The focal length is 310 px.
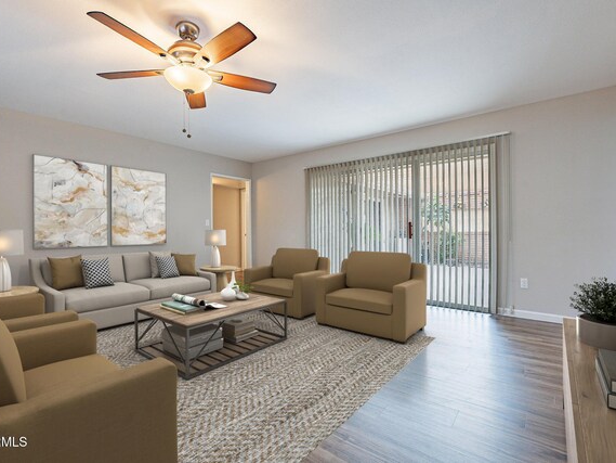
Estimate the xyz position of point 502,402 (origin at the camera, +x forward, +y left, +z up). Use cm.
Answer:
(204, -126, -111)

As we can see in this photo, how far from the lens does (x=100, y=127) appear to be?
4.27 meters

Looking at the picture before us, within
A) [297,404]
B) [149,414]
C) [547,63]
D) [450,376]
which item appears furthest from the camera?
[547,63]

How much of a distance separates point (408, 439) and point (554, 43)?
10.3 feet

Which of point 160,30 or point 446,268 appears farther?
point 446,268

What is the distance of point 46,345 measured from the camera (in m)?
1.59

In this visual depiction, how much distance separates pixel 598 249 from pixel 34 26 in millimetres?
5589

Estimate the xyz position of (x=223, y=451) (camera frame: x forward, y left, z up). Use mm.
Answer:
(1545, 433, -1120)

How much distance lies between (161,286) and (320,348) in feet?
7.51

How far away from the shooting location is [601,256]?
3485 mm

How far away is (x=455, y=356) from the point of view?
109 inches

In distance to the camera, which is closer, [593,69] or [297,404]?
[297,404]

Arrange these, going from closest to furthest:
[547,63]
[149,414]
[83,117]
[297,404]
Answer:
[149,414]
[297,404]
[547,63]
[83,117]

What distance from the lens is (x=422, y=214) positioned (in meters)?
4.59

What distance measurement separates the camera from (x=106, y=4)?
1.99 metres

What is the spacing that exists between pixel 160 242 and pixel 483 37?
4917mm

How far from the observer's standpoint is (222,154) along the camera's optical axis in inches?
236

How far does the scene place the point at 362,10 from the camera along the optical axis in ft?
6.93

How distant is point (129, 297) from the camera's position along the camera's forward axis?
3.57m

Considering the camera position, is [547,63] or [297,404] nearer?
[297,404]

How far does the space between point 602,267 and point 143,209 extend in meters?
6.02

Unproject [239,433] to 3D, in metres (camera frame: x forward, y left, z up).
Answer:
(1.69, 0.38, -1.12)

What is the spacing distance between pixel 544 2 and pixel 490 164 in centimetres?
223
